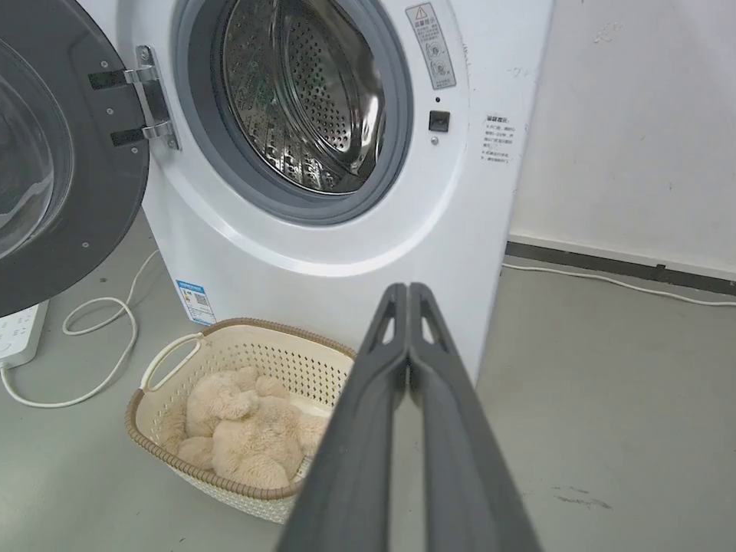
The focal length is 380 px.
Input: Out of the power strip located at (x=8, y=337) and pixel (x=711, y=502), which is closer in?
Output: Pixel (x=711, y=502)
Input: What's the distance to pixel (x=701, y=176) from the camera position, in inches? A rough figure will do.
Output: 29 inches
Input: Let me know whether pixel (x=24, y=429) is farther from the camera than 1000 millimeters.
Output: No
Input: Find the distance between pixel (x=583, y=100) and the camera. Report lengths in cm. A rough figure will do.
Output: 76 centimeters
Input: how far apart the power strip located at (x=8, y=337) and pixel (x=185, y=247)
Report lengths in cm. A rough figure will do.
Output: 50 centimeters
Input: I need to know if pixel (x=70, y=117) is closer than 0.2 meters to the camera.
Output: No
